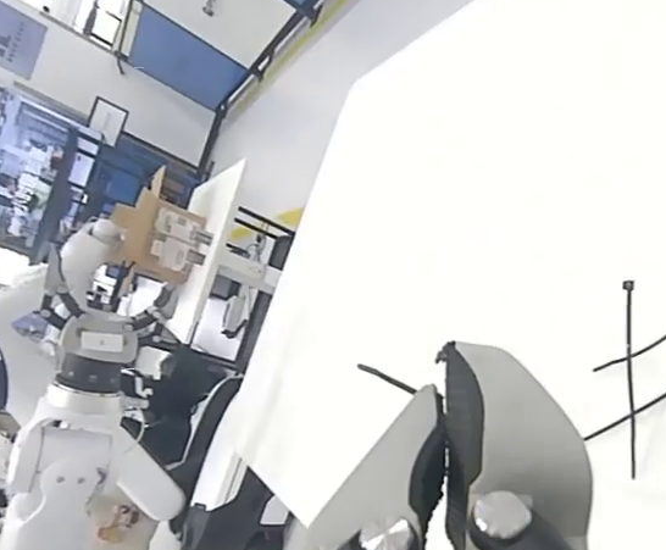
* **viewer distance to the point at x=282, y=426:** 674 millimetres.
* **viewer distance to the point at x=551, y=327:** 336 millimetres.
* **viewer distance to the point at x=488, y=151:** 489 millimetres.
* **viewer distance to the point at x=123, y=525:** 2863 millimetres.
* **viewer distance to the point at x=533, y=310:** 358 millimetres.
* **viewer distance to the point at x=199, y=422:** 2182 millimetres.
